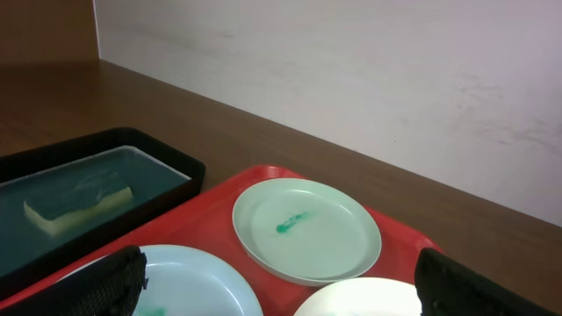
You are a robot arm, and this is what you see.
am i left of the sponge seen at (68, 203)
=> No
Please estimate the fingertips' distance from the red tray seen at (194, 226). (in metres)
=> Around 0.277 m, I'd say.
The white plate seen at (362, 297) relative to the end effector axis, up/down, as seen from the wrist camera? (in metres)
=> 0.172 m down in the tool frame.
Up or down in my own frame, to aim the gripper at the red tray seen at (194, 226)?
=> In gripper coordinates, pointing straight at the red tray seen at (194, 226) requires the gripper to move down.
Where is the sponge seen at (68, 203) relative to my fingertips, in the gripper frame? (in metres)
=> In the tool frame, the offset from the fingertips to the sponge seen at (68, 203) is 0.253 m left, 0.120 m down and 0.212 m forward.
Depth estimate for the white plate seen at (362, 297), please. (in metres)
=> The camera is 0.281 m from the white plate seen at (362, 297).
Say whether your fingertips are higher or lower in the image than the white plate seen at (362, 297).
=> The fingertips are higher in the image.
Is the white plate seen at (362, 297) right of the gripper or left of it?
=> That's right.
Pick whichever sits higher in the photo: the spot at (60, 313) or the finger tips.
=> The finger tips are higher in the photo.
